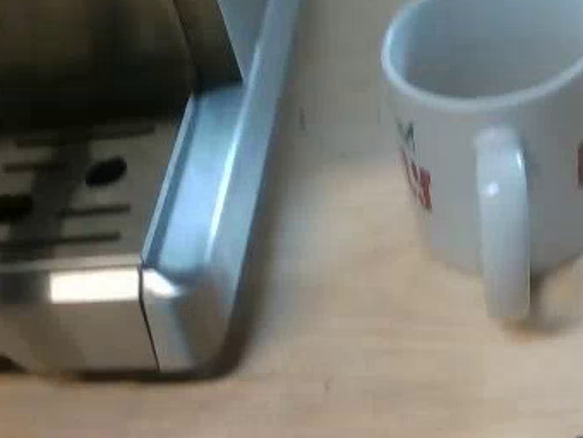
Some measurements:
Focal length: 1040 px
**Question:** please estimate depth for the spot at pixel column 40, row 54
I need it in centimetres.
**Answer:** Estimated at 48.3 cm.

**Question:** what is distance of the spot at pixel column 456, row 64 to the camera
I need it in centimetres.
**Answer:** About 44.2 cm.

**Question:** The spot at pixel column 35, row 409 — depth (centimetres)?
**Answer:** That's 43.5 cm.

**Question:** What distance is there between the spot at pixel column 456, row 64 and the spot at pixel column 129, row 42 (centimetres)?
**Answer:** roughly 14.4 cm

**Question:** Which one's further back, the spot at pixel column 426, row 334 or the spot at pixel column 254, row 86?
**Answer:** The spot at pixel column 254, row 86 is deeper.

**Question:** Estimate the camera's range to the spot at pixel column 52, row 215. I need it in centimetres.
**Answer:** The depth is 43.3 cm.

